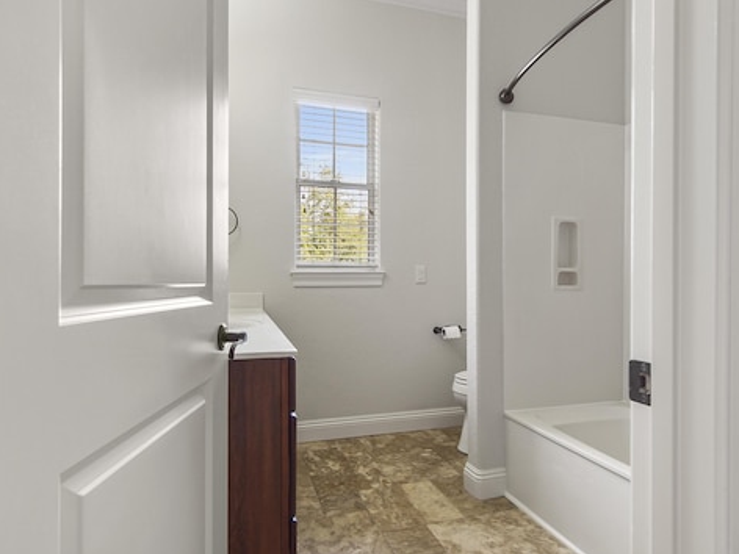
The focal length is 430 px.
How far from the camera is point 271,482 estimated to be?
115 centimetres

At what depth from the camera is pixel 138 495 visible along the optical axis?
0.62 meters

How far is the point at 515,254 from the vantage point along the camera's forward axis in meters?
2.11

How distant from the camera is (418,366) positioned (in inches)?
117

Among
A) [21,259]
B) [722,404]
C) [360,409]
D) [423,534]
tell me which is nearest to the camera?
[21,259]

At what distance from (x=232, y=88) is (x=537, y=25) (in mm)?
1725

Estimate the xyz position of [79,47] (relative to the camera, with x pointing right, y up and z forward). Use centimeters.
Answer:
(-33, 26, 50)

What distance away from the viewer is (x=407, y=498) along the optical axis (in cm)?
202

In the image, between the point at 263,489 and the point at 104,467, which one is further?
the point at 263,489

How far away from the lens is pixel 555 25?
220 cm

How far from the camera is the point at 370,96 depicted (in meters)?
2.87

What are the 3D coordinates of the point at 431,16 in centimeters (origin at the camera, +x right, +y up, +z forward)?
(43, 178, 296)

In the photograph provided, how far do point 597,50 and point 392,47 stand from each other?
4.15 feet

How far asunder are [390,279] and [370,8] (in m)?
1.79

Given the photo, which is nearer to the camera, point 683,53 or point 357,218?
point 683,53

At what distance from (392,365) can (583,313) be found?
124 centimetres

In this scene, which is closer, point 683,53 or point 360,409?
point 683,53

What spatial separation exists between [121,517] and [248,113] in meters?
2.50

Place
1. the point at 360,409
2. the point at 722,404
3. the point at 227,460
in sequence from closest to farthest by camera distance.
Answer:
the point at 722,404, the point at 227,460, the point at 360,409

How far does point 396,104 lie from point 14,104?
2.75 m

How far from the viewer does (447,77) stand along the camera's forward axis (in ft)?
9.86

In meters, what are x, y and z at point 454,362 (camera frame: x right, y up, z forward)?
(0.60, -0.60, 3.04)

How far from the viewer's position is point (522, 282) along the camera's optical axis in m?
2.13
